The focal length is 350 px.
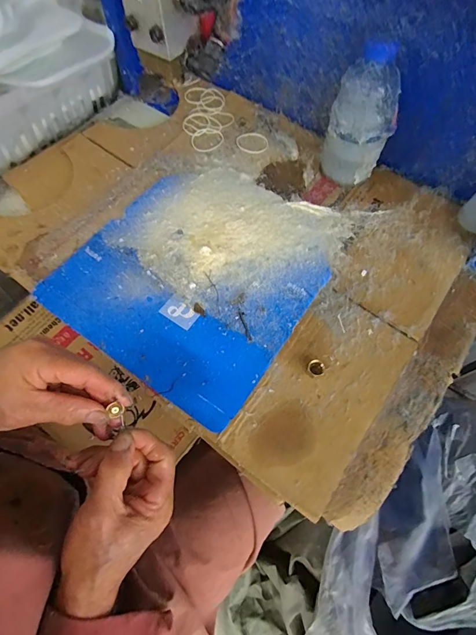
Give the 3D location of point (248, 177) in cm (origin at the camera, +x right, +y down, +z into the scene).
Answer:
(1.6, -21.9, 53.8)

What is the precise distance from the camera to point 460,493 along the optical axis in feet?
1.875

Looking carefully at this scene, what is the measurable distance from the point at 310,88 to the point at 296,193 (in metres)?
0.179

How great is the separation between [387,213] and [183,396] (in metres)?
0.392

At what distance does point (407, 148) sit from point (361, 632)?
72.3 cm

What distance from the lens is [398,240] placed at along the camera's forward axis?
0.491m

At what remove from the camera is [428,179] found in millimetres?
532

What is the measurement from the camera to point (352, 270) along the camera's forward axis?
0.467 meters

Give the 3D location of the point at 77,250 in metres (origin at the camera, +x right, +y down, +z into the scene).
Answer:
(-0.219, -0.091, 0.471)

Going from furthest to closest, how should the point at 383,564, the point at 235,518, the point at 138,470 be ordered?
the point at 383,564 > the point at 235,518 > the point at 138,470

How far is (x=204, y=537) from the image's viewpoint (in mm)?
403

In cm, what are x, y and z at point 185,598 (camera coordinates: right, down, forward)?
(-5.6, 29.8, 36.7)

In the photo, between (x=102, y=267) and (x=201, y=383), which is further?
(x=102, y=267)

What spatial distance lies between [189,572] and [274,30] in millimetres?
722

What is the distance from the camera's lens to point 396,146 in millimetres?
531

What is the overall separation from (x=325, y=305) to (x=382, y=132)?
24.3cm

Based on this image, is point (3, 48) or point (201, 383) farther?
point (3, 48)

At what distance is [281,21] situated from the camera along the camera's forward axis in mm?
493

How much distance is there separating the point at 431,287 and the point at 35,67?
63.4 cm

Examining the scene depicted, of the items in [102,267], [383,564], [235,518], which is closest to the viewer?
[235,518]

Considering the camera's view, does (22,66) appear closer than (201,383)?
No

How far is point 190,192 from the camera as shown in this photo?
0.513 m

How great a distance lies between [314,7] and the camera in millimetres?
458
